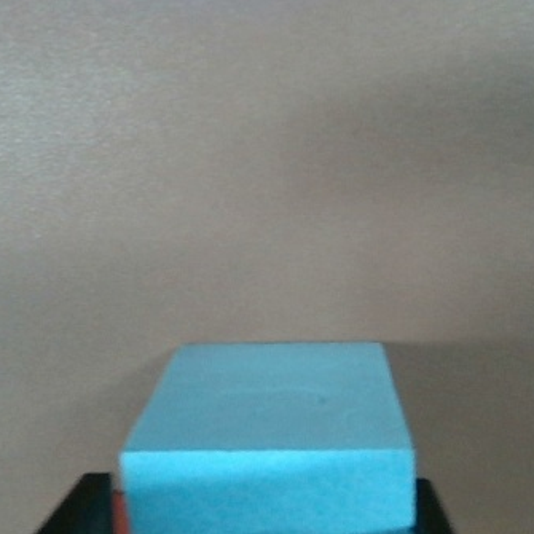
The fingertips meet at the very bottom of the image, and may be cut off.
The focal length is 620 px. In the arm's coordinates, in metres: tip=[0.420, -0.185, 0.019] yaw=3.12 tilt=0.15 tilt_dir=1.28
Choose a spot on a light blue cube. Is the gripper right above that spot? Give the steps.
Light blue cube: at (267, 493)
Where the gripper would land: (256, 519)
Error right in the image ~ 0.006 m
Error up in the image ~ 0.030 m
Image right, in the arm's axes = (cos(yaw), sin(yaw)) = (cos(3.12), sin(3.12)) = (-1.000, 0.022)
Image up, in the arm's axes = (-sin(yaw), cos(yaw)) = (-0.022, -1.000)
Move = error right * image right + error up * image up = 0.006 * (-1.000, 0.022) + 0.030 * (-0.022, -1.000) = (-0.007, -0.030) m
Target = tip + move = (0.420, -0.185) + (-0.007, -0.030) = (0.413, -0.215) m
Length of the move = sqrt((-0.007)**2 + (-0.030)**2) = 0.031 m
Lined up (within 0.02 m)? 0.031 >= 0.02, so no
